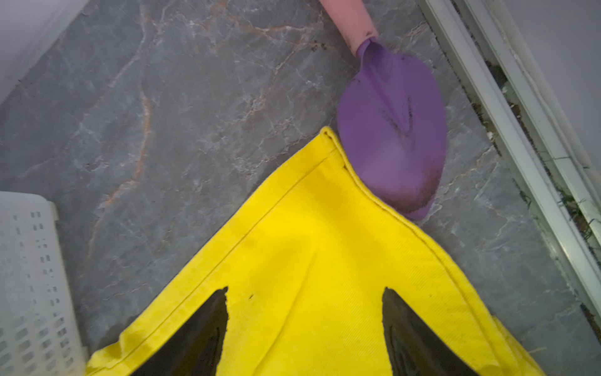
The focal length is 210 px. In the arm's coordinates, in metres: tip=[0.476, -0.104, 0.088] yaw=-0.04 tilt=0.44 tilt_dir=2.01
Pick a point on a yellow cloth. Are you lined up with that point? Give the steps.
Yellow cloth: at (311, 248)
Spot straight below the gripper: (321, 247)
Error right in the picture ≈ -0.008 m
Error up in the picture ≈ -0.001 m
Picture right, in the arm's axes = (cos(yaw), sin(yaw)) = (cos(-0.04), sin(-0.04)) = (0.999, -0.040)
Picture up, in the arm's axes = (-sin(yaw), cos(yaw)) = (0.040, 0.999)
Move = error right * picture right + error up * picture up = -0.008 * (0.999, -0.040) + (-0.001) * (0.040, 0.999) = (-0.008, -0.001) m
Goal = tip + move = (0.476, -0.104) + (-0.008, -0.001) = (0.468, -0.105) m
Length of the move = sqrt((-0.008)^2 + (-0.001)^2) = 0.008 m
Lined up (within 0.02 m)? 0.008 < 0.02, so yes
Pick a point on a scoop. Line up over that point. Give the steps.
Scoop: at (391, 107)
Spot straight below the gripper: (321, 247)
Error right in the picture ≈ 0.043 m
Error up in the picture ≈ 0.092 m
Picture right, in the arm's axes = (cos(yaw), sin(yaw)) = (cos(-0.04), sin(-0.04)) = (0.999, -0.040)
Picture up, in the arm's axes = (-sin(yaw), cos(yaw)) = (0.040, 0.999)
Move = error right * picture right + error up * picture up = 0.043 * (0.999, -0.040) + 0.092 * (0.040, 0.999) = (0.047, 0.090) m
Goal = tip + move = (0.476, -0.104) + (0.047, 0.090) = (0.523, -0.014) m
Length of the move = sqrt(0.047^2 + 0.090^2) = 0.102 m
Lined up before moving (within 0.02 m)? 0.102 >= 0.02, so no
